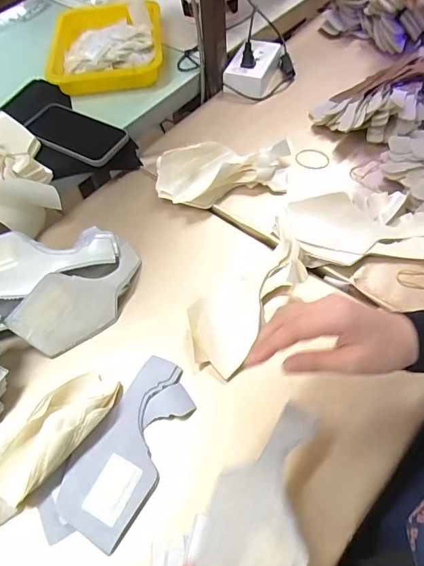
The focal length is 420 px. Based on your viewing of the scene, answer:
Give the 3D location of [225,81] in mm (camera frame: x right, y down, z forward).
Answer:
(23, -348, 735)

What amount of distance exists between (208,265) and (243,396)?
186 mm

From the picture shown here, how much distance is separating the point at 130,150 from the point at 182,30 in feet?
1.26

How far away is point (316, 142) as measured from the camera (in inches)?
26.28

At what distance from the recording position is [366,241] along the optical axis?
0.54 m

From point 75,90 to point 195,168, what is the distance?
0.920ft

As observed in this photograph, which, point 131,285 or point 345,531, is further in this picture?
point 131,285

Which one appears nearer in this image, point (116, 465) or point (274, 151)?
point (116, 465)

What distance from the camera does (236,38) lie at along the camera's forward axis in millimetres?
807

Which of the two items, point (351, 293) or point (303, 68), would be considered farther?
point (303, 68)

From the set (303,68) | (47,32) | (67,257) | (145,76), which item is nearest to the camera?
(67,257)

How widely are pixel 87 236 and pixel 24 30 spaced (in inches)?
24.84

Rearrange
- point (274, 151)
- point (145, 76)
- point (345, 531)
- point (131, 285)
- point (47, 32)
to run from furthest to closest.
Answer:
point (47, 32), point (145, 76), point (274, 151), point (131, 285), point (345, 531)

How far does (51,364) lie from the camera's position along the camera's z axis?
0.49 m

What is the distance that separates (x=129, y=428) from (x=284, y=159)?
0.42 m

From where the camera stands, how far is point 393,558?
14.43 inches

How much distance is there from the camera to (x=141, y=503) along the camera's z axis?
39.6cm

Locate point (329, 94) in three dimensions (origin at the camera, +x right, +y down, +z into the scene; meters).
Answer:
(0.200, -0.321, 0.728)

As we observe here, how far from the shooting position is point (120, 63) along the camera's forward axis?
0.75 meters

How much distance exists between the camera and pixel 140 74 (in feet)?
2.29

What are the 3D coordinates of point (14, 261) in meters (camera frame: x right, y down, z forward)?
(-0.229, -0.025, 0.488)

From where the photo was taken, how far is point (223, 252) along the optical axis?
1.886 feet

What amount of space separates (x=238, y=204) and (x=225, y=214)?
0.087 ft
